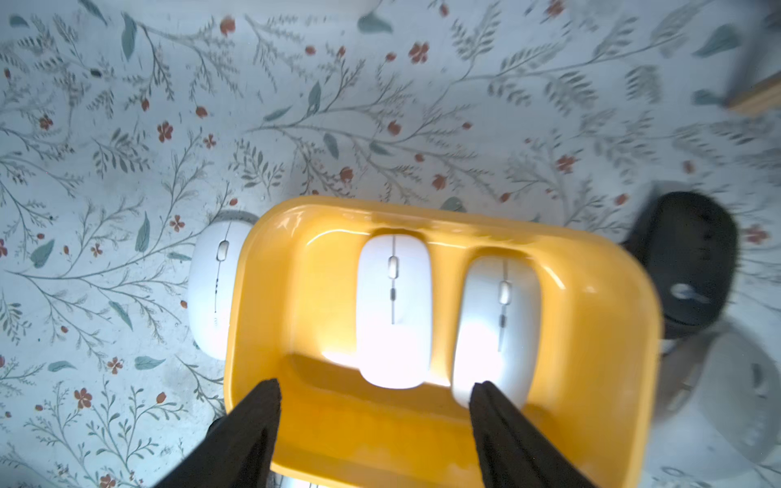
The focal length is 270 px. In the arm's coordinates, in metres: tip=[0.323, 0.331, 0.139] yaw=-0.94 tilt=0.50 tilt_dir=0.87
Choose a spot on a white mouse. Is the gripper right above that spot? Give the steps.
White mouse: at (392, 312)
Where the gripper would land: (399, 316)
Gap right in the picture ≈ -0.005 m
Gap up in the picture ≈ 0.004 m
Picture right, in the arm's axes = (cos(yaw), sin(yaw)) = (cos(-0.94), sin(-0.94)) = (0.590, -0.808)
Picture up, in the arm's axes = (-sin(yaw), cos(yaw)) = (0.808, 0.590)
Move = gap right · picture right + gap up · picture up = -0.005 · (0.590, -0.808) + 0.004 · (0.808, 0.590) = (0.000, 0.006) m
Goal = tip + move = (0.323, 0.331) + (0.000, 0.006) = (0.323, 0.337) m
Length of the move = √(0.000² + 0.006²) = 0.006 m
Lined up (within 0.02 m)? 0.006 < 0.02, so yes
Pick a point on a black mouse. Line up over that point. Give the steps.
Black mouse: at (688, 262)
Where the gripper would land: (399, 316)
Gap right in the picture ≈ 0.196 m
Gap up in the picture ≈ 0.040 m
Picture right, in the arm's axes = (cos(yaw), sin(yaw)) = (cos(-0.94), sin(-0.94)) = (0.590, -0.808)
Picture up, in the arm's axes = (-sin(yaw), cos(yaw)) = (0.808, 0.590)
Move = gap right · picture right + gap up · picture up = 0.196 · (0.590, -0.808) + 0.040 · (0.808, 0.590) = (0.148, -0.135) m
Goal = tip + move = (0.323, 0.331) + (0.148, -0.135) = (0.471, 0.196) m
Length of the move = √(0.148² + (-0.135)²) = 0.200 m
Lined up before moving (within 0.02 m)? 0.200 ≥ 0.02, so no
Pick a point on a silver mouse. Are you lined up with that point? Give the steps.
Silver mouse: at (496, 325)
Where the gripper would land: (399, 316)
Gap right in the picture ≈ 0.069 m
Gap up in the picture ≈ -0.004 m
Picture right, in the arm's axes = (cos(yaw), sin(yaw)) = (cos(-0.94), sin(-0.94)) = (0.590, -0.808)
Picture up, in the arm's axes = (-sin(yaw), cos(yaw)) = (0.808, 0.590)
Move = gap right · picture right + gap up · picture up = 0.069 · (0.590, -0.808) + (-0.004) · (0.808, 0.590) = (0.037, -0.058) m
Goal = tip + move = (0.323, 0.331) + (0.037, -0.058) = (0.360, 0.273) m
Length of the move = √(0.037² + (-0.058)²) = 0.069 m
Lined up (within 0.02 m)? 0.069 ≥ 0.02, so no
